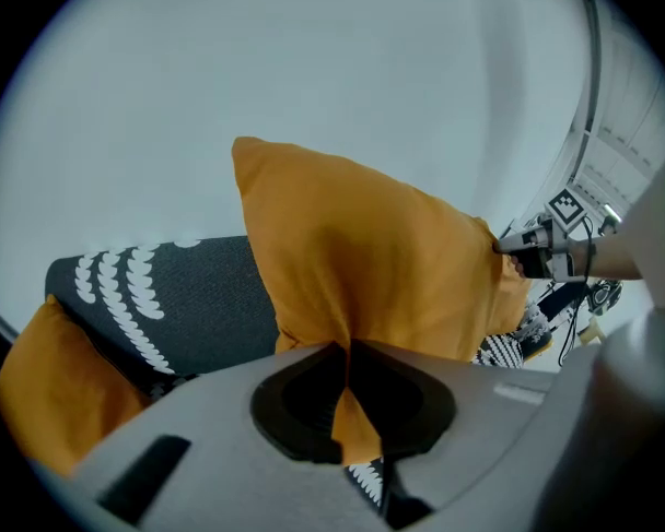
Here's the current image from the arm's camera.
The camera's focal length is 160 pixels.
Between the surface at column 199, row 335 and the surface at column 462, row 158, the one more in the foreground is the surface at column 199, row 335.
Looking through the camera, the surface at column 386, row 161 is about 9.6 inches away.
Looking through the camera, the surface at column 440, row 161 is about 10.9 inches away.
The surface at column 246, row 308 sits 9.1 inches from the camera.
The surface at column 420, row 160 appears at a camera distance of 10.3 inches.
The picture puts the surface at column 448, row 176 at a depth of 12.5 inches.
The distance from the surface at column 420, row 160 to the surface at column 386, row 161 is 3.4 inches.
